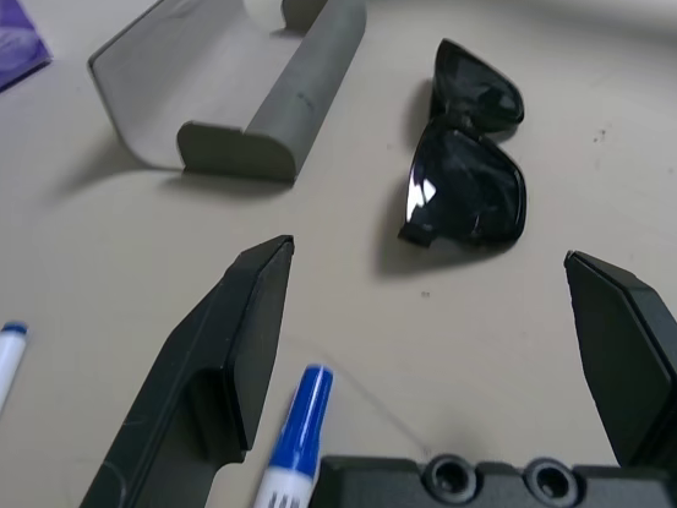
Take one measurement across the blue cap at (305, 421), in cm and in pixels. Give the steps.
Physical size ≈ 3.2 cm
Edges: (291, 469), (322, 366)
Size in the image = √((322 − 291)² + (469 − 366)²) = 108 px
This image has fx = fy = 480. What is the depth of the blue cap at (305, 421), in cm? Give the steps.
Depth = focal length × physical size / size in the image = 480 × 3.2 / 108 = 14.2 cm
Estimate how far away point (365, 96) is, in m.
0.274
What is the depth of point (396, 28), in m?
0.329
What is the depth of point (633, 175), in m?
0.225
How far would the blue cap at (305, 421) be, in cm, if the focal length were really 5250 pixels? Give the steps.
Depth = focal length × physical size / size in the image = 5250 × 3.2 / 108 = 155.6 cm
